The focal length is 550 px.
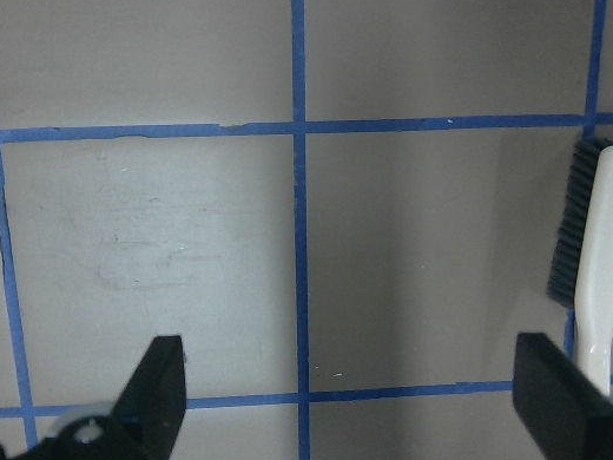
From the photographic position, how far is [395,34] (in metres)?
0.43

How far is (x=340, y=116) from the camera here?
0.44m

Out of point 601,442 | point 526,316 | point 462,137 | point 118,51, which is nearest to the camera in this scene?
point 601,442

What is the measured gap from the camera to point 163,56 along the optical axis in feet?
1.38

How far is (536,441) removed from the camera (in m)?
0.13

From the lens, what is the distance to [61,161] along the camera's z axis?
434 millimetres

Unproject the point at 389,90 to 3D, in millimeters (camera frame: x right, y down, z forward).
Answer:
(66, -112, 436)

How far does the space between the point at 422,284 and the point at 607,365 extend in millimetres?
158

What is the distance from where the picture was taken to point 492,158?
0.46 metres

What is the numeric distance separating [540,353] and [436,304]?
0.36 metres

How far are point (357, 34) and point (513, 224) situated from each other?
20.6 cm

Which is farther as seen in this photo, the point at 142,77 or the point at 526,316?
the point at 526,316

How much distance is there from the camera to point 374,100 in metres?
0.44

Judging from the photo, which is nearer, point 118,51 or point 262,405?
point 118,51

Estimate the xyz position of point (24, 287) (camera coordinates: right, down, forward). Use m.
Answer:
(-0.232, 0.047, 0.457)

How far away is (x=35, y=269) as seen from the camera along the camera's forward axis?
454 millimetres

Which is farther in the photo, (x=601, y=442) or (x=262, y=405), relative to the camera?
(x=262, y=405)

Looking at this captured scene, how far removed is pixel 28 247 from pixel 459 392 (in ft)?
1.28

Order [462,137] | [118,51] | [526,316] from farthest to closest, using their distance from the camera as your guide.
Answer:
[526,316], [462,137], [118,51]

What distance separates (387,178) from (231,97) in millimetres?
142

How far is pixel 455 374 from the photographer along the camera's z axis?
500mm

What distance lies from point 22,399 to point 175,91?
11.62 inches

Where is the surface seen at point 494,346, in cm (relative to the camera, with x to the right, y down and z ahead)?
(16.8, 10.4, 49.6)
